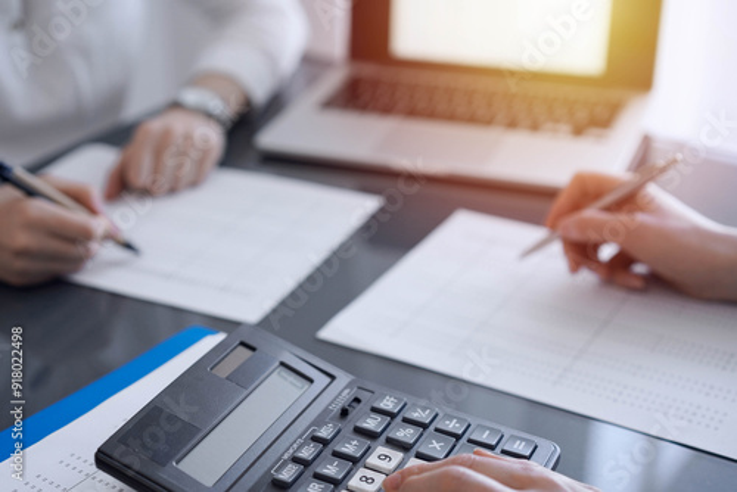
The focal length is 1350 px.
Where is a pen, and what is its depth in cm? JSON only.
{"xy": [615, 196], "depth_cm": 96.2}
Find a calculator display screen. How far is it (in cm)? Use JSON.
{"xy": [243, 426], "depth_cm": 78.3}
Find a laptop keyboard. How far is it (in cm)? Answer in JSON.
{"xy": [479, 105], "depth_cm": 118.8}
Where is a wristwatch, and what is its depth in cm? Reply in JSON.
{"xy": [205, 105], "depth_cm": 119.2}
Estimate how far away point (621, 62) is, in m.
1.165
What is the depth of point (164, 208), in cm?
107.9
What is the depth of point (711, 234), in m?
0.946
